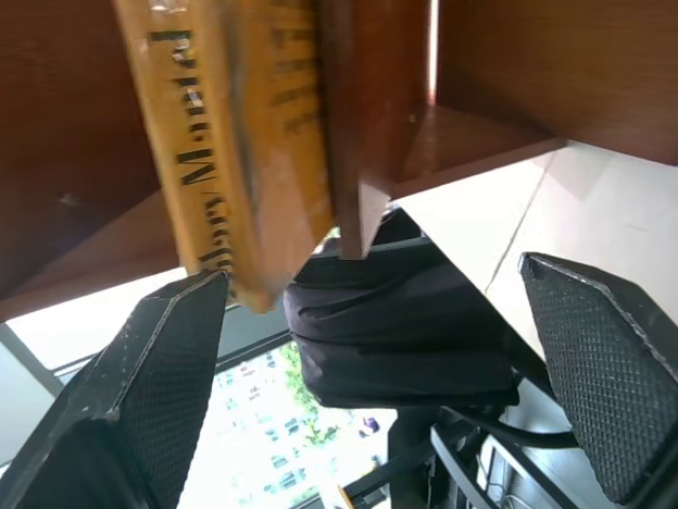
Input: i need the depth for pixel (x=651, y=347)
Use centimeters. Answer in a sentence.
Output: Pixel (x=651, y=347) lies at roughly 6.3 cm from the camera.
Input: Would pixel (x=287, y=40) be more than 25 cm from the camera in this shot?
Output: no
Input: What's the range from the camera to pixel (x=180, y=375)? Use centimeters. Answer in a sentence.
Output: Pixel (x=180, y=375) is at a depth of 7.4 cm.
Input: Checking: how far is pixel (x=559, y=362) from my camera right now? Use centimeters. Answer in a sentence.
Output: Pixel (x=559, y=362) lies at roughly 8.9 cm from the camera.
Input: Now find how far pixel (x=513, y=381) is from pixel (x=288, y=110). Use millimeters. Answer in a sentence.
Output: The estimated distance from pixel (x=513, y=381) to pixel (x=288, y=110) is 848 mm.
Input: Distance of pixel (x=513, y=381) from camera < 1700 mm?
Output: yes
